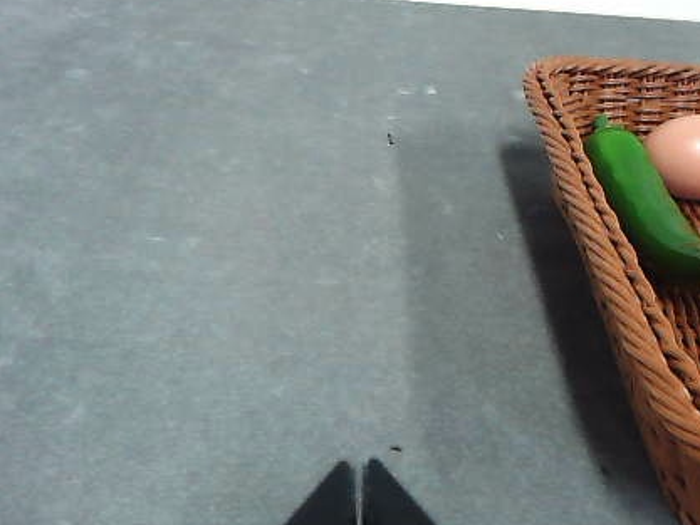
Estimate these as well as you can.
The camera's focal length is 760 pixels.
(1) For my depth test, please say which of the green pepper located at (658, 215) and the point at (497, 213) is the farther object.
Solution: The point at (497, 213).
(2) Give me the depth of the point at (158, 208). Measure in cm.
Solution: 38.1 cm.
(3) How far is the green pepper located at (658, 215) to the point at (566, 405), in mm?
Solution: 111 mm.
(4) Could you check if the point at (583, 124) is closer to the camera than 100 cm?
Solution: Yep.
